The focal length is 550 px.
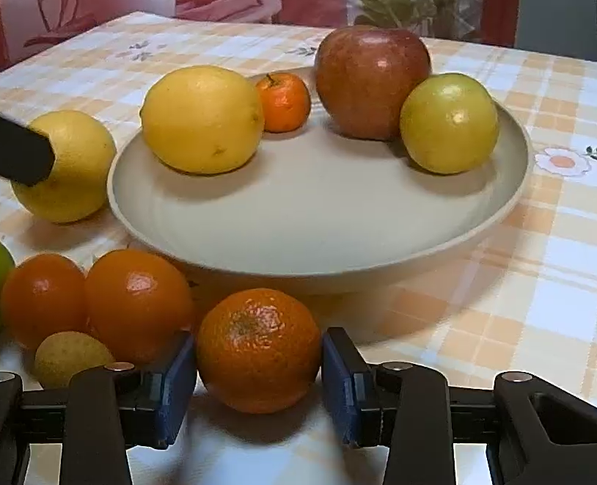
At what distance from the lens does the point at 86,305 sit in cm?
18.1

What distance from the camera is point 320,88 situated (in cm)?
28.0

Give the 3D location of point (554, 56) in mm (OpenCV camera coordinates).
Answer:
(209, -146, 389)

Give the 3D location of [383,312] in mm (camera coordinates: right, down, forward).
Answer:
(30, 25, 194)

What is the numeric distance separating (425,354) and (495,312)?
1.29 inches

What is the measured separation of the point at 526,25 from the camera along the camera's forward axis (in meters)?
1.340

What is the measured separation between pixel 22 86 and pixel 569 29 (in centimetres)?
142.9

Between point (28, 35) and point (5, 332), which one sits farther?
point (28, 35)

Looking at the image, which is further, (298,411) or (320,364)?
(298,411)

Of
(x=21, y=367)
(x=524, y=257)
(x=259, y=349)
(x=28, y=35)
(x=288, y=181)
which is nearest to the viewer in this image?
(x=259, y=349)

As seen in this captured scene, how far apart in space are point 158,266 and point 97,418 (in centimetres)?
10.6

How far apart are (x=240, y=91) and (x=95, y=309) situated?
128mm

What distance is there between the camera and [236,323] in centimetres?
13.6

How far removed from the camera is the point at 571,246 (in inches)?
8.26

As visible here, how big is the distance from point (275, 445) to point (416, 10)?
0.868 meters

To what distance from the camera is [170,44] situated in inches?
19.56

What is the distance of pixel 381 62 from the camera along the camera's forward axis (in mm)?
251

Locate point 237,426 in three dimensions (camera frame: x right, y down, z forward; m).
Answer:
(-0.018, 0.057, 0.162)

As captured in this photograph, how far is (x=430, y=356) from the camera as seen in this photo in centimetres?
17.6

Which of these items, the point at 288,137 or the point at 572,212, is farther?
the point at 288,137

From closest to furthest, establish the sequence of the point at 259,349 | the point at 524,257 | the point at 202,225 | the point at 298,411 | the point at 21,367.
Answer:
the point at 259,349 → the point at 298,411 → the point at 21,367 → the point at 524,257 → the point at 202,225

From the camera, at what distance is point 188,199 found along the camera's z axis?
25.8 centimetres

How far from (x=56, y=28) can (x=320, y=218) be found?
601 mm
